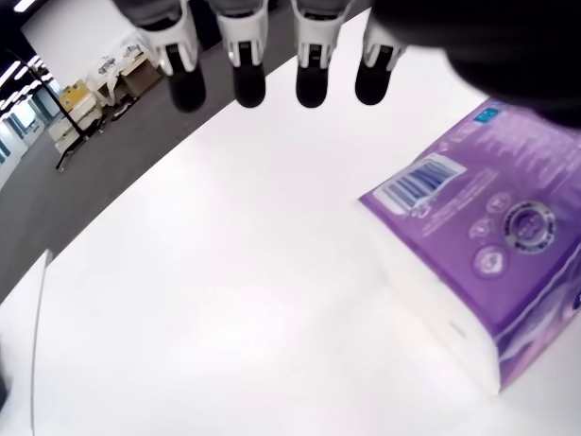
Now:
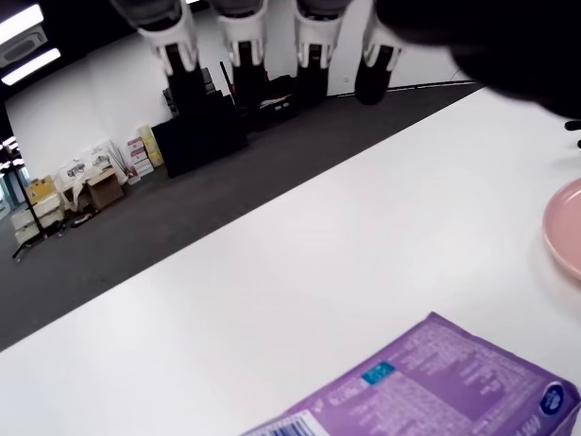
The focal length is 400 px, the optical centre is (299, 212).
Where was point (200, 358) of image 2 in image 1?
[294, 170]
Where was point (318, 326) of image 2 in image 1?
[404, 122]
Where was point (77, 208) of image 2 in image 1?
[115, 101]
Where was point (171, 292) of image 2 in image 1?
[247, 125]
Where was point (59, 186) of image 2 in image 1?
[92, 86]
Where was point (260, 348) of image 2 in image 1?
[352, 148]
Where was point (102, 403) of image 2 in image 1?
[198, 239]
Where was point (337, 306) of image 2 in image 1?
[417, 104]
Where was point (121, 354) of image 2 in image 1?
[208, 190]
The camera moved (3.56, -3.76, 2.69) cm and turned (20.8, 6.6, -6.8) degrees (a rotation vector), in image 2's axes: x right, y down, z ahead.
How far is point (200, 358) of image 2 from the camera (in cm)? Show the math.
Match in image 1: (294, 170)
Lens distortion: too large to triangulate
Depth ≈ 30.7 cm
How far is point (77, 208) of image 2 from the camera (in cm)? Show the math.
Match in image 1: (115, 101)
Lens distortion: too large to triangulate
Depth ≈ 439.4 cm
